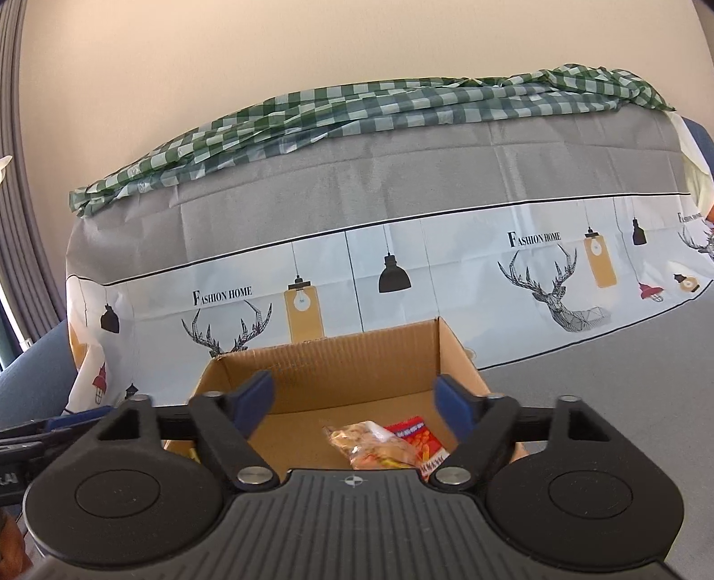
Q: In this picture, how far from the camera is pixel (282,64)?
A: It's 66cm away.
Q: hey which is further back, pixel (133,234) or pixel (534,547)
A: I think pixel (133,234).
Q: Depth to pixel (184,204), please.
A: 59cm from the camera.
Q: In this picture, how far from the camera is pixel (616,426)?
A: The camera is 29cm from pixel (616,426).
